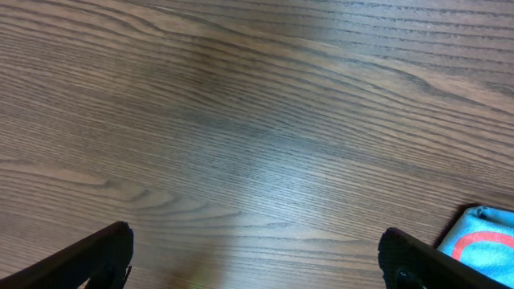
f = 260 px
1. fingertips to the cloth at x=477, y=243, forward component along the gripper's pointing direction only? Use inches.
That'd be 3.9 inches.
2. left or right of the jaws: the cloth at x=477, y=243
Confirmed: right.
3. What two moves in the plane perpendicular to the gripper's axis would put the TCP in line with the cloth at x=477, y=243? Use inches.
The gripper should go 7.8 inches to the right and 4.3 inches down.
